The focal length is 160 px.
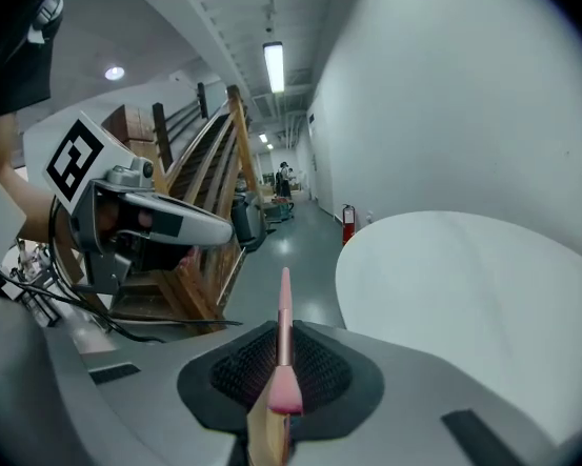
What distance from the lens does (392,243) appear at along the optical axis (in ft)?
0.824

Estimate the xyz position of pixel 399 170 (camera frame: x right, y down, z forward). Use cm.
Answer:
(66.4, -38.9, 84.9)

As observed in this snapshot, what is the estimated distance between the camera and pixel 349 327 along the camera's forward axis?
0.128 metres

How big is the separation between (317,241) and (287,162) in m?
2.782

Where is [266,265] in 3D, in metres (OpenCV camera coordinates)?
(-0.263, 0.355, 1.692)

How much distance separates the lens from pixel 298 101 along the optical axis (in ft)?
9.059

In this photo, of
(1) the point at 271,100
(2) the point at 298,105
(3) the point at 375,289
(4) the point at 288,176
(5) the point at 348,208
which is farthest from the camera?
(4) the point at 288,176

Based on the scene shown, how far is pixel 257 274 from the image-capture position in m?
1.566

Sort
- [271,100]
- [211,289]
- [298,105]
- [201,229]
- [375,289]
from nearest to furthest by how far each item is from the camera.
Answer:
1. [201,229]
2. [375,289]
3. [211,289]
4. [271,100]
5. [298,105]

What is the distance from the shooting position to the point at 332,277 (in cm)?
138.3

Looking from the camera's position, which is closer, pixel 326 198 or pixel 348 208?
pixel 348 208

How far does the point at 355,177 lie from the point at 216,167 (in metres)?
1.338

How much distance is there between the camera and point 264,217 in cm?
260.4

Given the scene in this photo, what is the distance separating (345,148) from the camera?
159.0 centimetres

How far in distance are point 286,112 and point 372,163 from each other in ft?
9.619

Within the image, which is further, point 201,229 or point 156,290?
point 156,290

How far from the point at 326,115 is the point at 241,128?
1179 mm

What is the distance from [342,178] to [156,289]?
89.32 inches

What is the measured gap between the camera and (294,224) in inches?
106.87

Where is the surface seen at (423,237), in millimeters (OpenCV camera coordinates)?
(248, 5, 249)

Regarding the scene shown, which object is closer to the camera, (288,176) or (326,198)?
(326,198)

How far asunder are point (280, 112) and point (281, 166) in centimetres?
127.4

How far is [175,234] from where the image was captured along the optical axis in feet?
0.385
